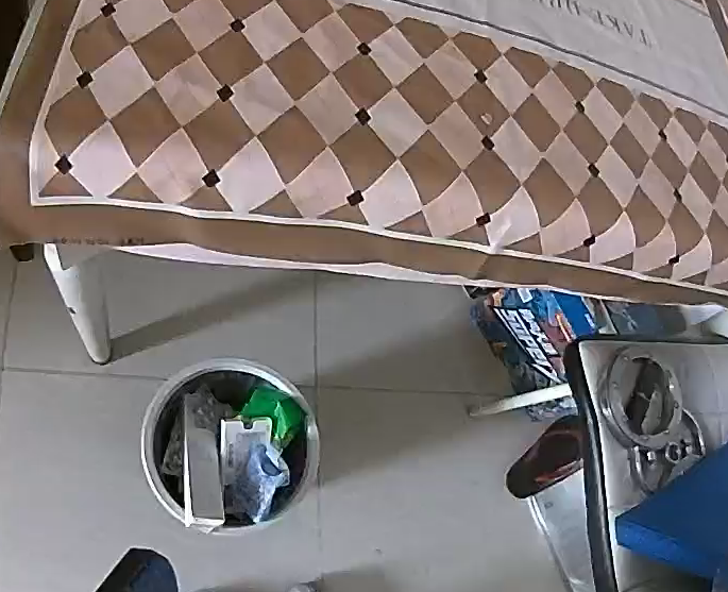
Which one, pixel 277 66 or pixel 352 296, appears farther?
pixel 352 296

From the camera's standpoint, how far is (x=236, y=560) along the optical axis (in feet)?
3.473

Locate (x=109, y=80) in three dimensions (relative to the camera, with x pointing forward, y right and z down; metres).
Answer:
(0.477, -0.206, -0.176)

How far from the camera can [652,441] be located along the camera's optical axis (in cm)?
87.7

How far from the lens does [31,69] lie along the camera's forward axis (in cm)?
45.8

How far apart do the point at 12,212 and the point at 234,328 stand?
0.758 metres

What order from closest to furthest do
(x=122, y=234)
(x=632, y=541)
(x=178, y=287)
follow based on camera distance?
1. (x=122, y=234)
2. (x=632, y=541)
3. (x=178, y=287)

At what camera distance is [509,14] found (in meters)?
0.660

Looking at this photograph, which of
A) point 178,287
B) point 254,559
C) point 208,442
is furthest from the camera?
point 178,287

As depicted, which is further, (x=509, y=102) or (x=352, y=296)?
(x=352, y=296)

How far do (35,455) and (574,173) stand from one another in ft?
3.177

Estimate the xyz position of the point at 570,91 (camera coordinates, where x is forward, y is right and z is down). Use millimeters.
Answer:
(643, 212, -221)

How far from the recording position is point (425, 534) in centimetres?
118.1

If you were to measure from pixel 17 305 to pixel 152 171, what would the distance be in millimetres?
800

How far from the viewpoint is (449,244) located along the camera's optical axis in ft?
1.937

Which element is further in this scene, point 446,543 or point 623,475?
point 446,543

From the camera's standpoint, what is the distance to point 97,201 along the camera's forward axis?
486mm

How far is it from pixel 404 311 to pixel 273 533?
520mm

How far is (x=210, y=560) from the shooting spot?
3.427 ft

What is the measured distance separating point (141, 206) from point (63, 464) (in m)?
0.726

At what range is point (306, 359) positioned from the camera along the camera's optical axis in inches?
48.75

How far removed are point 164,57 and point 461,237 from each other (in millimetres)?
306

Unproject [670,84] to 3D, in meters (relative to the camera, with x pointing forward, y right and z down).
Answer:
(0.722, 0.373, -0.275)
